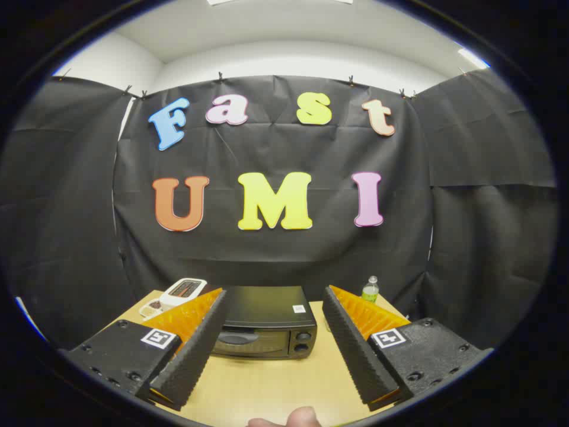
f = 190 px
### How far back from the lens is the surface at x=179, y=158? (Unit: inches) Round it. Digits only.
34

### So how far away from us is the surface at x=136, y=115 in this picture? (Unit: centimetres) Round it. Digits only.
80

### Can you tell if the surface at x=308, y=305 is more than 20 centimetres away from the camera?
Yes.

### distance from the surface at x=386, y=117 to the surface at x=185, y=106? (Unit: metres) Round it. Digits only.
1.21

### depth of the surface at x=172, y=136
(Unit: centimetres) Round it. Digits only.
84

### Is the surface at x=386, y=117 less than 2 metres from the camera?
Yes.

